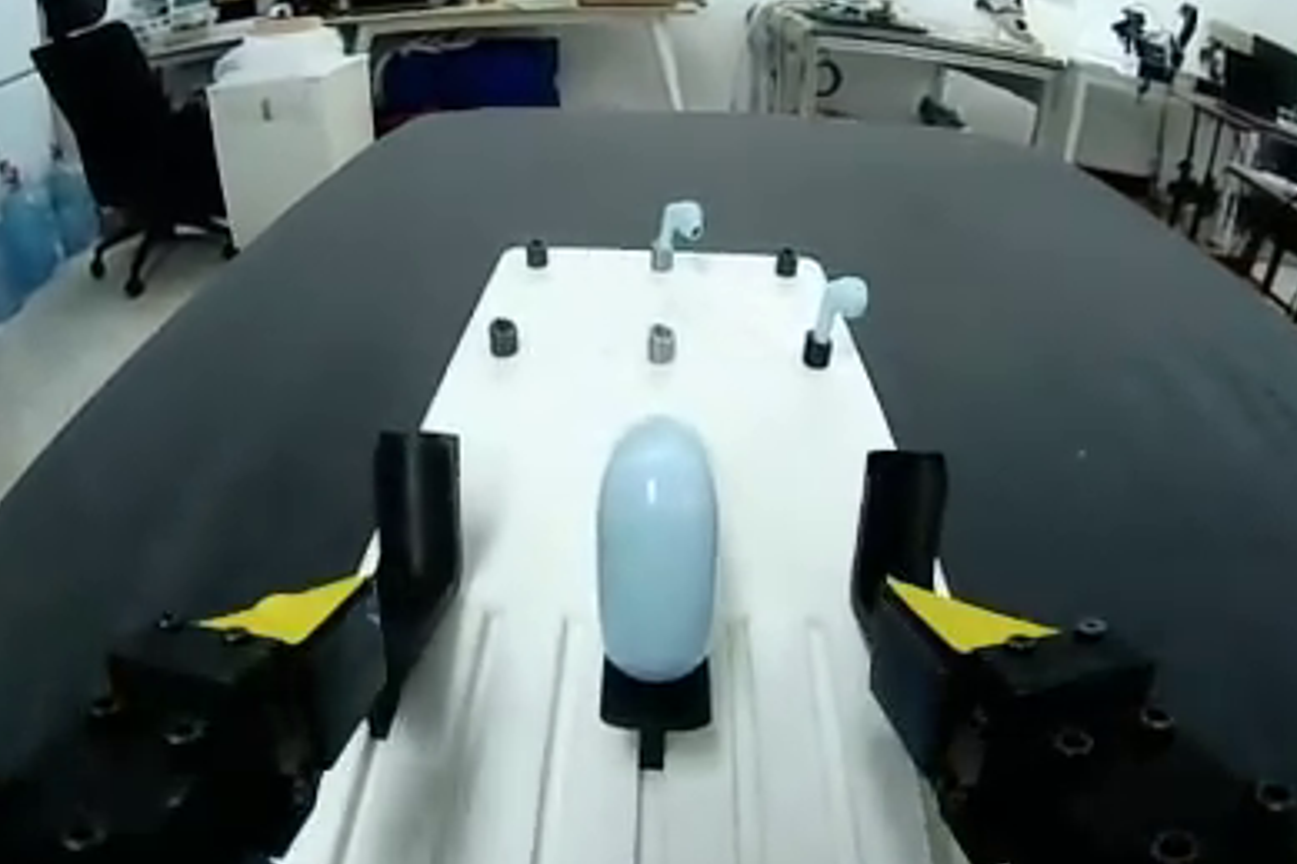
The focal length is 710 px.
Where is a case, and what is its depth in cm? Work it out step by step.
Location: (661, 492)
Edges: (598, 548), (715, 548)
Size in pixels = 715 - 598 = 117 px
Real size ~ 2.1 cm
Distance = focal length * real size / size in pixels = 710 * 2.1 / 117 = 12.7 cm
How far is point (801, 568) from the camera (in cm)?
17.8
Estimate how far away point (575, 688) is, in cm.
14.6
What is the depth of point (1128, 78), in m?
2.296
